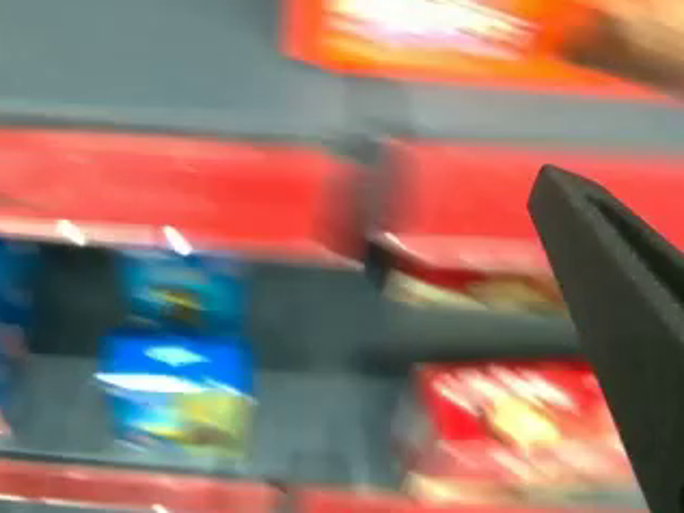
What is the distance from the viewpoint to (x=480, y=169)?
27.4 cm

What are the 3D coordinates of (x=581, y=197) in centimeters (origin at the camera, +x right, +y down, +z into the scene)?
(3.8, -1.0, 12.1)

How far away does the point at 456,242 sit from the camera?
287 millimetres

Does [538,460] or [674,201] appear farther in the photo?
[538,460]

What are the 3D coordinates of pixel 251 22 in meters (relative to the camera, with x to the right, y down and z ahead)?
(-0.038, -0.099, 0.290)

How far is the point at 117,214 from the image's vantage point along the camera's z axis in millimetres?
268

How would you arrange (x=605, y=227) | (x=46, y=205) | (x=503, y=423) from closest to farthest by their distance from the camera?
(x=605, y=227) → (x=46, y=205) → (x=503, y=423)

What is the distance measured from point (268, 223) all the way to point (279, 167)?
0.025 meters

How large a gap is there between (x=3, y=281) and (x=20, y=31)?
31.8 centimetres

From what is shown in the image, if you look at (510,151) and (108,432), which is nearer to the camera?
(510,151)

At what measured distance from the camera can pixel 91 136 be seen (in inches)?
9.81

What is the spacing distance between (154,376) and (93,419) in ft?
0.431

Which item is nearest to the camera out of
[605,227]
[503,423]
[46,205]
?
[605,227]

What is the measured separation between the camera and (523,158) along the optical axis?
0.274m

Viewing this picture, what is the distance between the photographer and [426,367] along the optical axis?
2.213ft

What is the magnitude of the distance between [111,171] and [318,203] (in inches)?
3.21

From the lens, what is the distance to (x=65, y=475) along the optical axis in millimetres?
575

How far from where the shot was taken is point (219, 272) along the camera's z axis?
0.582 m

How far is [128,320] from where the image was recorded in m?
0.641

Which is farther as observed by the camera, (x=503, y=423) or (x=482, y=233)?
(x=503, y=423)

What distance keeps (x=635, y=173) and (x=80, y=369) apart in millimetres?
495

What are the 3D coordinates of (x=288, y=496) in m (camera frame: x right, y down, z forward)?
(-0.048, 0.202, 0.608)

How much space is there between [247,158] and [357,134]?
43 mm
